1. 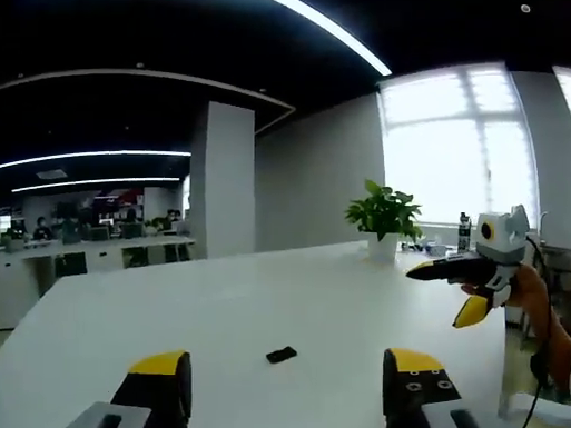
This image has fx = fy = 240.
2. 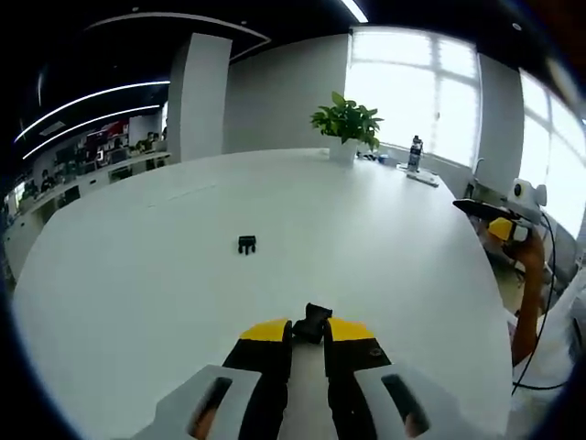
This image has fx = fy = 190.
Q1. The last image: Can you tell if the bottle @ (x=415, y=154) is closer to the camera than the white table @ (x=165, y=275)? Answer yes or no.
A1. No.

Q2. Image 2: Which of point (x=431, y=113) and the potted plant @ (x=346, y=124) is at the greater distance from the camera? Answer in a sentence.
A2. Point (x=431, y=113) is the more distant one.

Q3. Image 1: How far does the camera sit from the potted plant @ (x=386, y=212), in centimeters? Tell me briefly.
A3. Estimated at 100.5 cm.

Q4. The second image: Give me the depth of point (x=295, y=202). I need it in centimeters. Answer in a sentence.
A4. The camera is 33.8 cm from point (x=295, y=202).

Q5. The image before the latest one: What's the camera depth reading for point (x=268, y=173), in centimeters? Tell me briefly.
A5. Looks like 399.0 cm.

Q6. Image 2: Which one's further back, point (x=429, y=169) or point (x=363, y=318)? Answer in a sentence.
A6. Point (x=429, y=169), it's more distant.

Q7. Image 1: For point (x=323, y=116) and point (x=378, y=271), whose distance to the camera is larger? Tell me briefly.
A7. Point (x=323, y=116), by depth.

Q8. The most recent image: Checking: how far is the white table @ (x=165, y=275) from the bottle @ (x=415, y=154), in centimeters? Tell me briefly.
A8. About 132.3 cm.

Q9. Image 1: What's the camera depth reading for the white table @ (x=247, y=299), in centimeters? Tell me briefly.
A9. 52.3 cm from the camera.

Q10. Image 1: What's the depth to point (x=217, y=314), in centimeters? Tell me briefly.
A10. About 43.0 cm from the camera.

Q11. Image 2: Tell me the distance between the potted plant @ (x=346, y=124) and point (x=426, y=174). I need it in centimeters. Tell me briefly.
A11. roughly 62.7 cm

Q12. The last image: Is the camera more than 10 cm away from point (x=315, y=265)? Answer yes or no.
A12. Yes.

